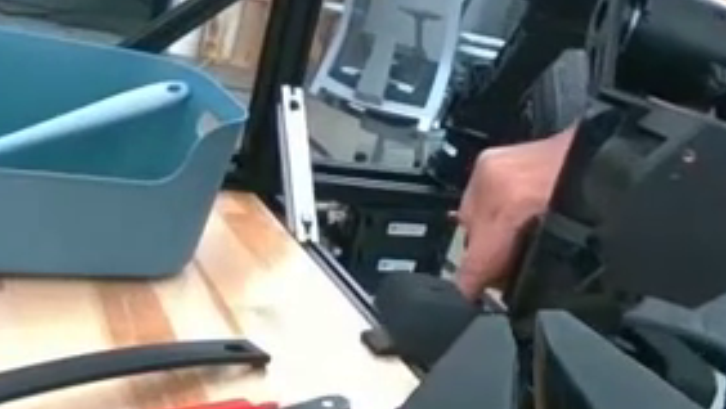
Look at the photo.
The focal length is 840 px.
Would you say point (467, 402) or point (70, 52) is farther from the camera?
point (70, 52)

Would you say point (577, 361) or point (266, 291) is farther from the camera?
point (266, 291)

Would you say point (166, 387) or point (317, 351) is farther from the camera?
point (317, 351)

